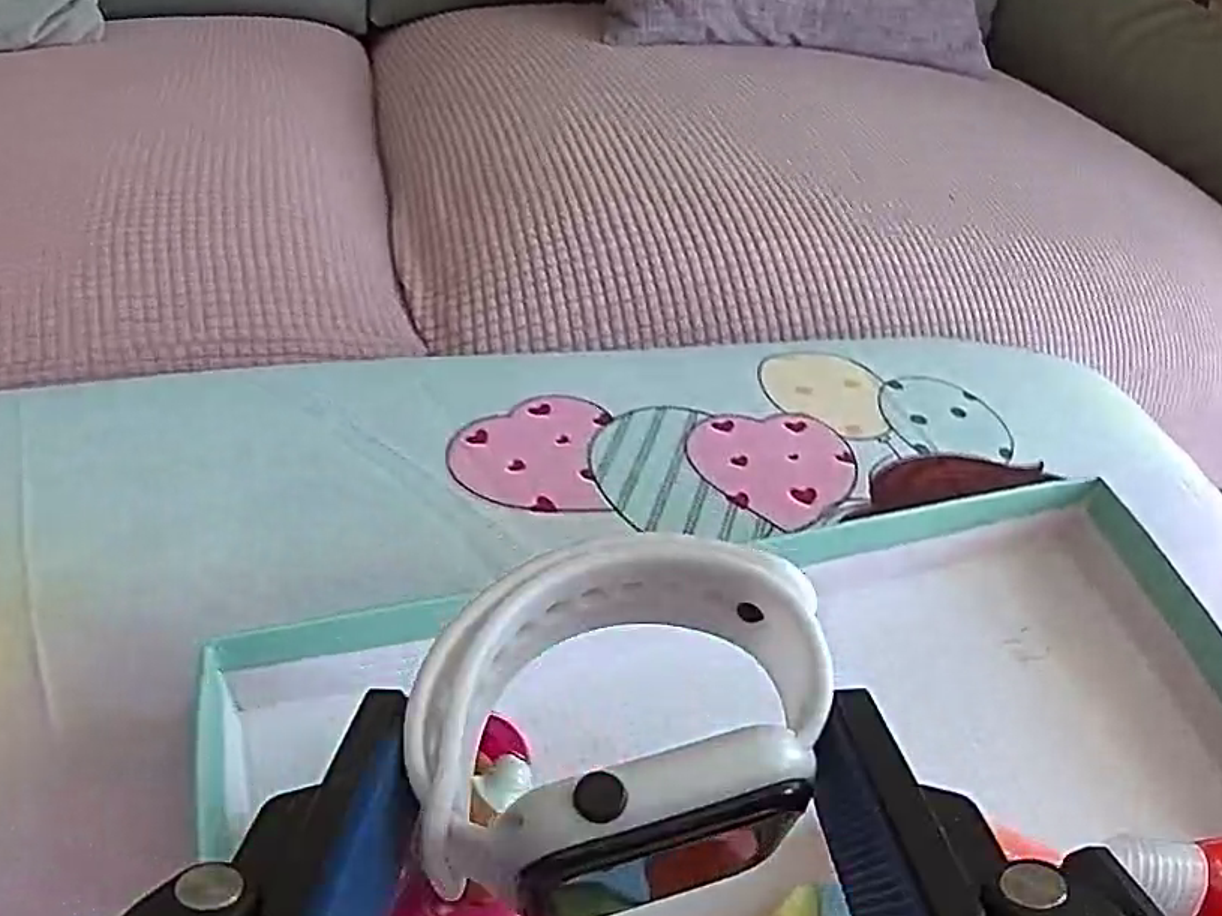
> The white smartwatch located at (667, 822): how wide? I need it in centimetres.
Somewhere near 5.3 centimetres.
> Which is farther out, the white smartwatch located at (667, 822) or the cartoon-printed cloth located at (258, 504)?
It would be the cartoon-printed cloth.
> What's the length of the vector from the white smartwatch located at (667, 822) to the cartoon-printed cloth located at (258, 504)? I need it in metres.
Looks like 0.218 metres.
